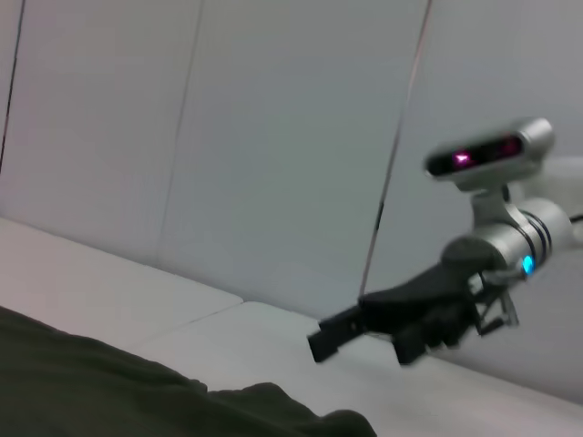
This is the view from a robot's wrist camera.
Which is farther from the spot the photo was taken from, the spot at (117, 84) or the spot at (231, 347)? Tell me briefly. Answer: I'd go with the spot at (117, 84).
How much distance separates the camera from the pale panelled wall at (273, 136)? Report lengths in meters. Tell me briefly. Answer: I'd say 0.830 metres.
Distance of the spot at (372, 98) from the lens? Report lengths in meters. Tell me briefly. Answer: 0.767 metres, roughly.
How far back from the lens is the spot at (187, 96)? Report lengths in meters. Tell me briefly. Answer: Maybe 0.886 metres.
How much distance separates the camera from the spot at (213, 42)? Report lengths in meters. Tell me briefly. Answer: Looks like 0.861 metres.
